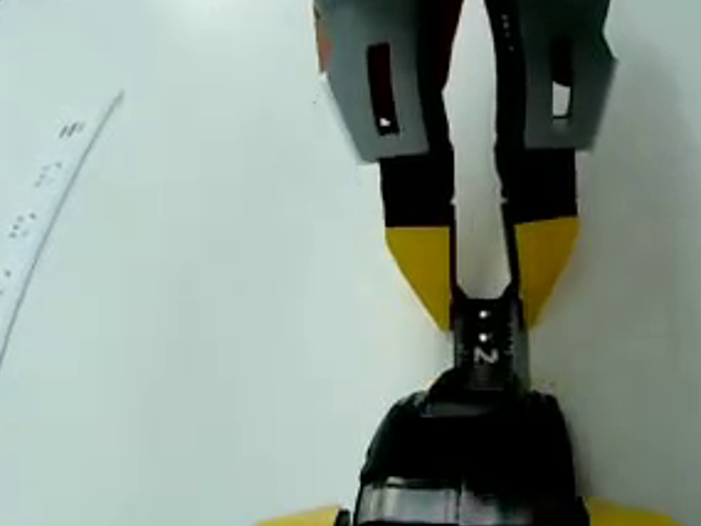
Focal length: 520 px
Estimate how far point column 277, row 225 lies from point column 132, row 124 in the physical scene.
About 167 mm
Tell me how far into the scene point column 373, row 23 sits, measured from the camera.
About 134 mm
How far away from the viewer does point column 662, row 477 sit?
About 144 mm
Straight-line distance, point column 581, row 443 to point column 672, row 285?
About 76 mm
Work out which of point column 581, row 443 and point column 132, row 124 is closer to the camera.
Point column 581, row 443
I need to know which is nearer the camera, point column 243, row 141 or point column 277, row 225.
Point column 277, row 225
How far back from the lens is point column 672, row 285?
About 179 mm
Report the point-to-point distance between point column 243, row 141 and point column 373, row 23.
About 169 mm
